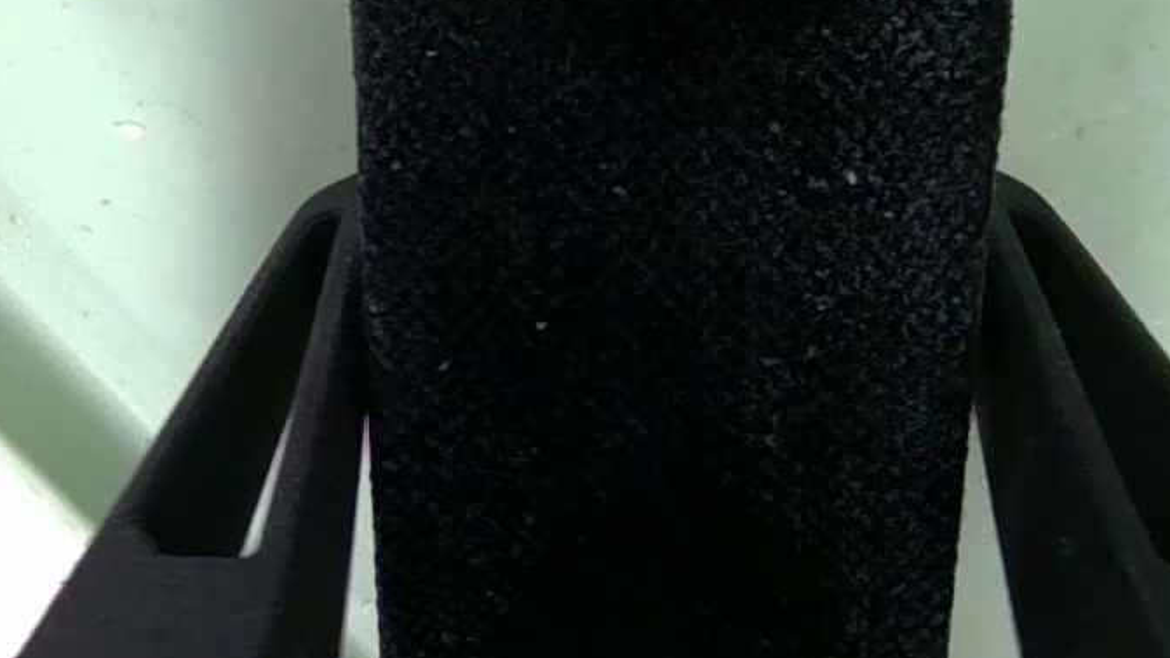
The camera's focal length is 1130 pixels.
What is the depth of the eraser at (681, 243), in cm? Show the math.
Real size ≈ 5.2 cm
Endpoints: (363, 243), (986, 243)
Apparent size = 986 - 363 = 623 px
Depth = focal length × real size / apparent size = 1130 × 5.2 / 623 = 9.4 cm
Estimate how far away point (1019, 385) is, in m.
0.097
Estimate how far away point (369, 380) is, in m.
0.100
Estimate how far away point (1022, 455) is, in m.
0.095
